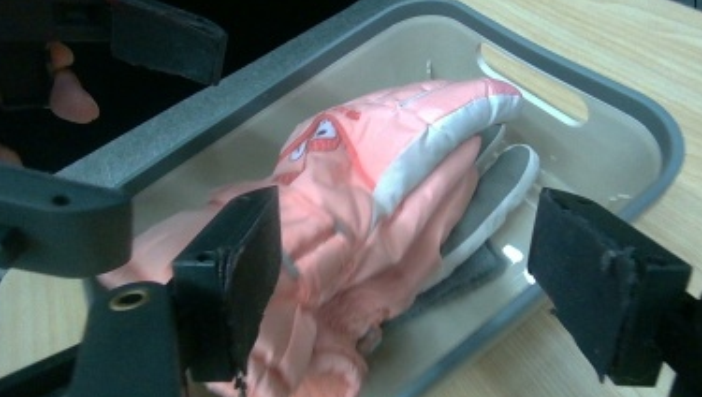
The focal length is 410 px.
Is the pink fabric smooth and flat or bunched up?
It's bunched up and wrinkled.

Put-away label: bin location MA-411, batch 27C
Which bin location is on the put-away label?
MA-411

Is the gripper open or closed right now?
The gripper is open, with its black jaws apart.

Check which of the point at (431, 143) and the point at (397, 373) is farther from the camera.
the point at (397, 373)

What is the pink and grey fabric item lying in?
It's lying in a beige tray with a grey rim.

